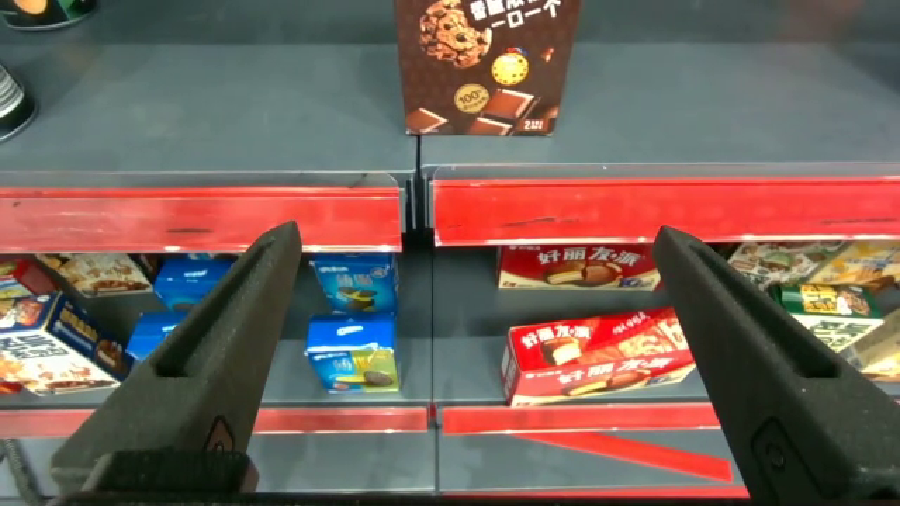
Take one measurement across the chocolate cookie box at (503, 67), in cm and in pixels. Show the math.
True size ≈ 9.6 cm
Edges: (401, 67), (567, 67)
Apparent size = 567 - 401 = 166 px
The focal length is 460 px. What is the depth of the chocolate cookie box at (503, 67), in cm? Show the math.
Depth = focal length · true size / apparent size = 460 · 9.6 / 166 = 26.6 cm
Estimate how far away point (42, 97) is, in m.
0.307
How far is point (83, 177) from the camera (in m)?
0.266
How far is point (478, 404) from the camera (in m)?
0.611
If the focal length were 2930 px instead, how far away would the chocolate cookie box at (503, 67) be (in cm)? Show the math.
Depth = focal length · true size / apparent size = 2930 · 9.6 / 166 = 169.4 cm
